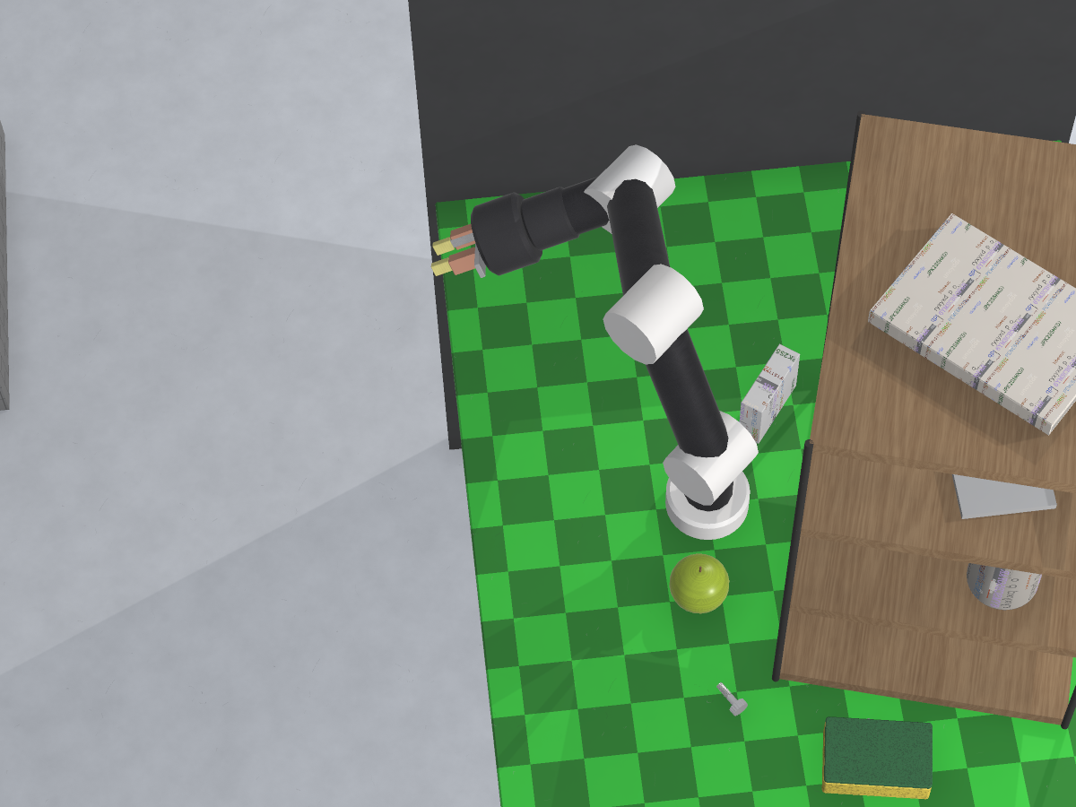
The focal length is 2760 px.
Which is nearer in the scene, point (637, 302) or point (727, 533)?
point (637, 302)

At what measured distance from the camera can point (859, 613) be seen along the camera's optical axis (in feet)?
9.297

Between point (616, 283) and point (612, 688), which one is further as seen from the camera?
point (616, 283)

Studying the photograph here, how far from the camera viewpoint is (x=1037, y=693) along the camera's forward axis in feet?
9.750

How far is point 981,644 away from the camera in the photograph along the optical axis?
300.1cm

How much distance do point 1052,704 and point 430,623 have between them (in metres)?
1.027

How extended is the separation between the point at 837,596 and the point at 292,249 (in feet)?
4.647

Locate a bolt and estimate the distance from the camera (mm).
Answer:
(735,703), 2969 mm

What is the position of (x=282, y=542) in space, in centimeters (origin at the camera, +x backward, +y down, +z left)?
(-378.5, 19.1, 35.0)

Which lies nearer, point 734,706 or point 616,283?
point 734,706

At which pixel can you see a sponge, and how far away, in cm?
(877, 758), 291.6 cm

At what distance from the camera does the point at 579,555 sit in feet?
10.107

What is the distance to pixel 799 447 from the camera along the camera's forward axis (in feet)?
10.314

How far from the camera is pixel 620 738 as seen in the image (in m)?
2.971

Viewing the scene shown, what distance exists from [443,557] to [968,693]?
998mm

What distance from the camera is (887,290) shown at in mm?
2601

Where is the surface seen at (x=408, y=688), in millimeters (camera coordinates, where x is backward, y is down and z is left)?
(-3674, 378, 172)

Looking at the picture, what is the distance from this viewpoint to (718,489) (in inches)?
117.52

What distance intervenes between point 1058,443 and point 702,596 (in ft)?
1.883
